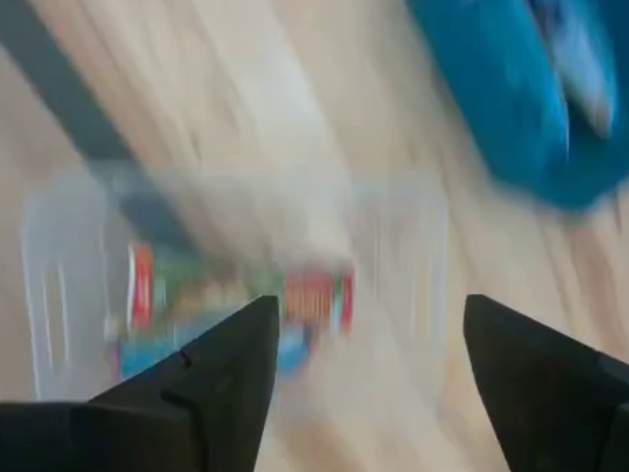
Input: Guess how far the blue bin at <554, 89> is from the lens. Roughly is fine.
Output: about 28 cm
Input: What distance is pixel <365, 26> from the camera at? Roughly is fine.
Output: about 29 cm
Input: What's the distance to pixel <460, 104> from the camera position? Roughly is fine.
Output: about 30 cm
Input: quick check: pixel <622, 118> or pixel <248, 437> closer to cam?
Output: pixel <248, 437>
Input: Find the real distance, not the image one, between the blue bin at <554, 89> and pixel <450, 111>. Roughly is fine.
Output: about 7 cm
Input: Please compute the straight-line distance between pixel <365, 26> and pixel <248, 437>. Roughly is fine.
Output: about 27 cm
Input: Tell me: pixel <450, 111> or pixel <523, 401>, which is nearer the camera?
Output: pixel <523, 401>
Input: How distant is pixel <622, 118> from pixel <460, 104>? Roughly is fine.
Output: about 12 cm
